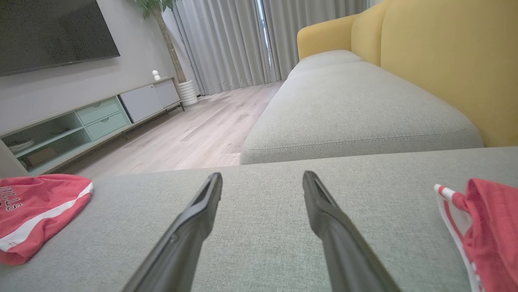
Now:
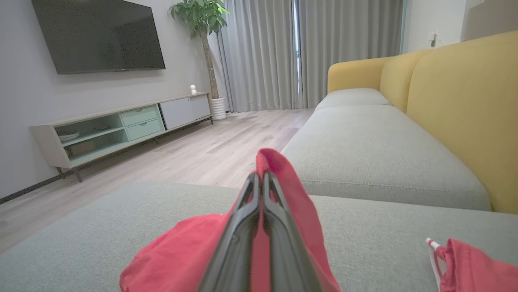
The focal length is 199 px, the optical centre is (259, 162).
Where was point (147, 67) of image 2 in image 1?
[99, 57]
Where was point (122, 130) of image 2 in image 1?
[82, 130]
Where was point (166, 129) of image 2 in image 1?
[132, 123]
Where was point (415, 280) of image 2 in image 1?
[425, 243]
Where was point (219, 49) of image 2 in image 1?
[178, 27]
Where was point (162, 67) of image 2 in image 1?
[116, 54]
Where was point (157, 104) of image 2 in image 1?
[116, 95]
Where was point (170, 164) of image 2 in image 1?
[141, 159]
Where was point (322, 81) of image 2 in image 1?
[293, 51]
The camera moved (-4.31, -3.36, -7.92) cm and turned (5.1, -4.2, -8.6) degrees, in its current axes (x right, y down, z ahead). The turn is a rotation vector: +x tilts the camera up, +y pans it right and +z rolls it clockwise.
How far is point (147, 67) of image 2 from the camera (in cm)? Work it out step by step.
Match in image 1: (99, 57)
Lens distortion: too large to triangulate
Estimated depth ≈ 234.4 cm
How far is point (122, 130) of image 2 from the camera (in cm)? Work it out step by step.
Match in image 1: (82, 130)
Lens distortion: small
Without the rotation = (82, 130) rotated by (-5.1, 4.2, 8.6) degrees = (114, 126)
Shift in x = 114 - 122 = -8 px, too small to triangulate
Estimated depth ≈ 192.1 cm
